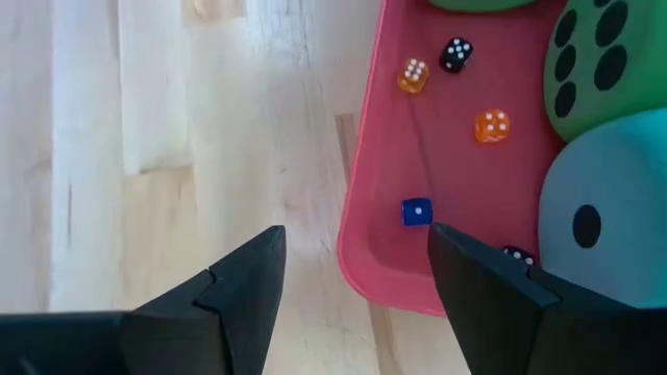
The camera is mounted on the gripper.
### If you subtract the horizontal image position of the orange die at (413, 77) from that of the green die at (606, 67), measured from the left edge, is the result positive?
yes

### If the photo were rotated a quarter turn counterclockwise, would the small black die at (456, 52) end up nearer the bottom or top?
top

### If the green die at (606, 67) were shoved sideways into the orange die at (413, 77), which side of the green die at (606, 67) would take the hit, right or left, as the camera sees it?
left

